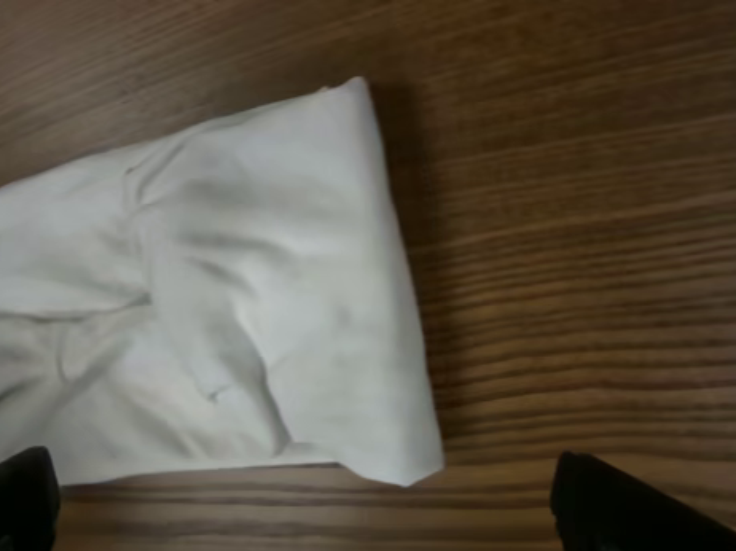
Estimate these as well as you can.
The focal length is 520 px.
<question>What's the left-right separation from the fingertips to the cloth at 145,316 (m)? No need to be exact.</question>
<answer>left: 0.09 m</answer>
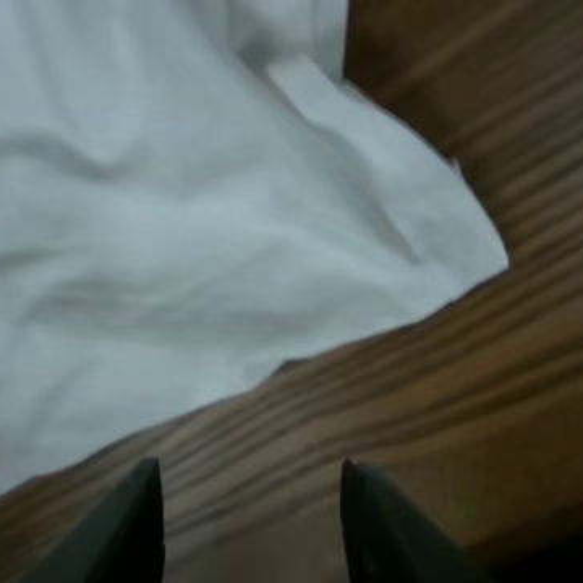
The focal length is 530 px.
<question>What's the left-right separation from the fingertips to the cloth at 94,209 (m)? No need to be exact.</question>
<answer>left: 0.06 m</answer>
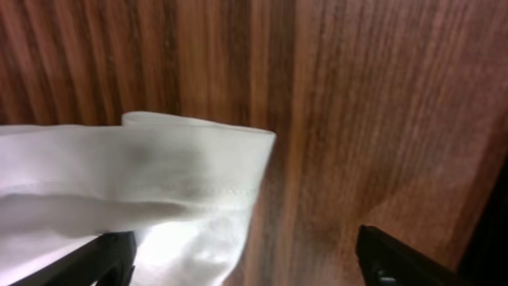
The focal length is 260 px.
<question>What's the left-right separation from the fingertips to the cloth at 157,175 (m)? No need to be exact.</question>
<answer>left: 0.03 m</answer>
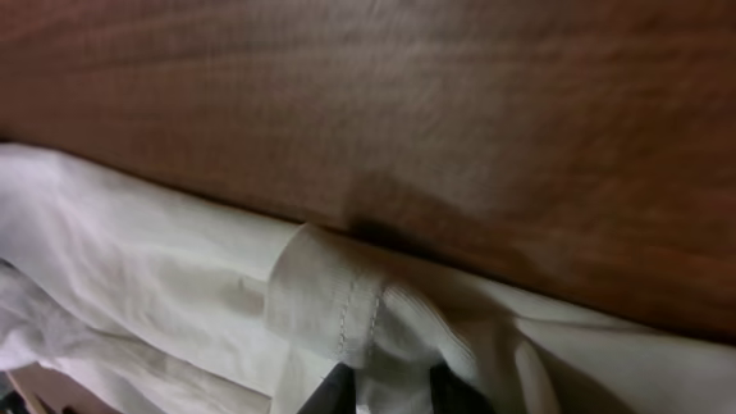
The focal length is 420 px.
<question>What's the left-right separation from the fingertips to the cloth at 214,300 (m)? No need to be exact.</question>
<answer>left: 0.06 m</answer>
